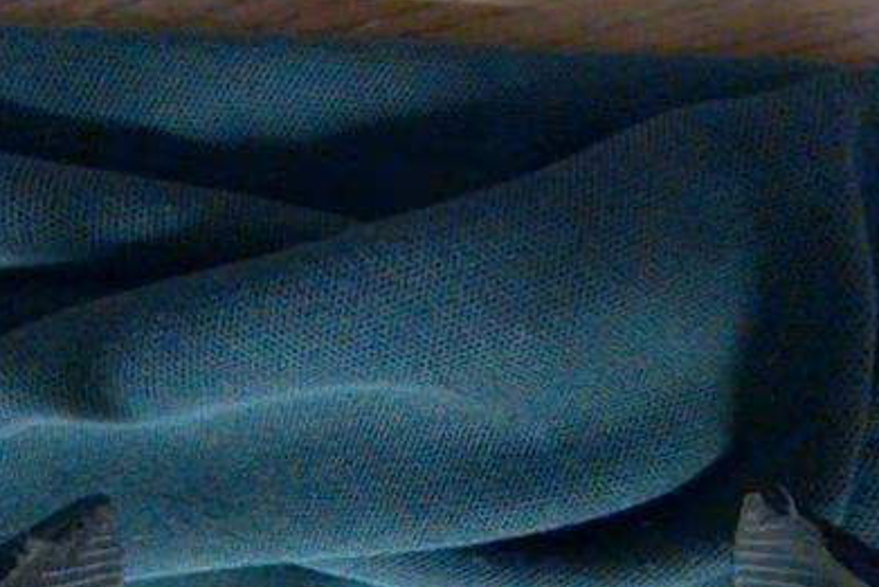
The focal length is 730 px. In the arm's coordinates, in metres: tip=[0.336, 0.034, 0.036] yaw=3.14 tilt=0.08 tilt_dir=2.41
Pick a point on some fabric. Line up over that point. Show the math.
Fabric: pixel (408, 306)
Going straight down, the gripper lands at: (413, 431)
Gap right in the image ≈ -0.001 m
Gap up in the image ≈ 0.025 m
Image right, in the arm's axes = (cos(yaw), sin(yaw)) = (cos(3.14), sin(3.14)) = (-1.000, 0.002)
Image up, in the arm's axes = (-sin(yaw), cos(yaw)) = (-0.002, -1.000)
Move = gap right × image right + gap up × image up = -0.001 × (-1.000, 0.002) + 0.025 × (-0.002, -1.000) = (0.001, -0.025) m
Target = tip + move = (0.336, 0.034) + (0.001, -0.025) = (0.337, 0.009) m
Length of the move = √(0.001² + (-0.025)²) = 0.025 m
Lined up to begin with (within 0.02 m)? 0.025 ≥ 0.02, so no
